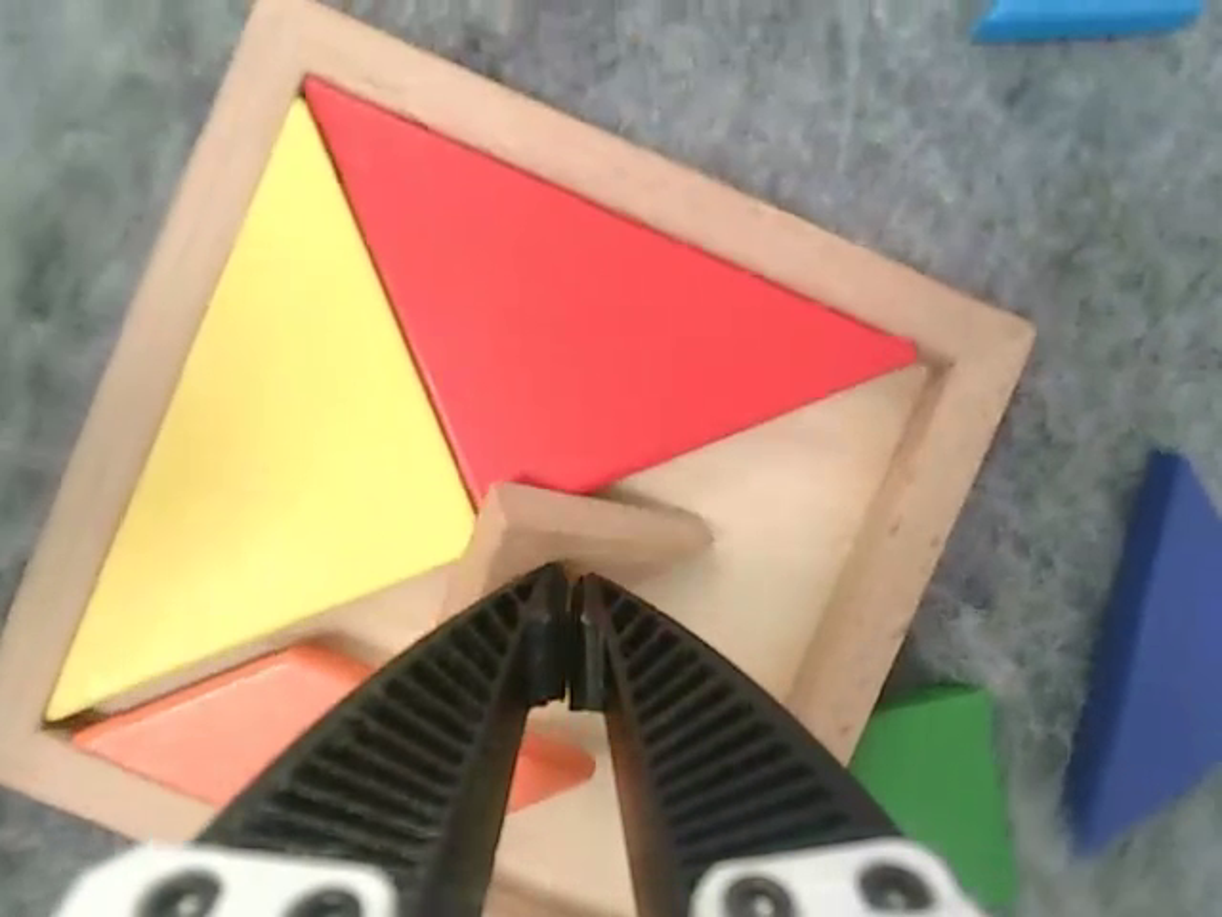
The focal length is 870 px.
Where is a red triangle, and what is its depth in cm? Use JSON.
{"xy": [587, 348], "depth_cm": 13.1}
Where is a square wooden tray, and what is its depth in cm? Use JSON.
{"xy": [898, 447], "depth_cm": 13.9}
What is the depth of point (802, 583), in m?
0.141
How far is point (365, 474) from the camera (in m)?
0.130
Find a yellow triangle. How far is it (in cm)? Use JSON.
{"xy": [298, 488], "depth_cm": 13.0}
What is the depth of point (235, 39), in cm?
13.1
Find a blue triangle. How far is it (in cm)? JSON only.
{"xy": [1148, 740], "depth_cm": 14.0}
